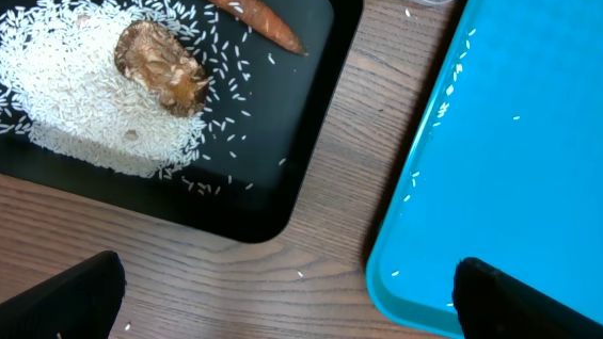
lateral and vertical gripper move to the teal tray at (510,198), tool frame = Right: 7.1 inches / down: 3.5 inches.
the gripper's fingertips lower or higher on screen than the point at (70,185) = Lower.
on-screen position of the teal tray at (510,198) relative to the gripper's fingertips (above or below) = Above.
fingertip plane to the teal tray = 6.5 inches.
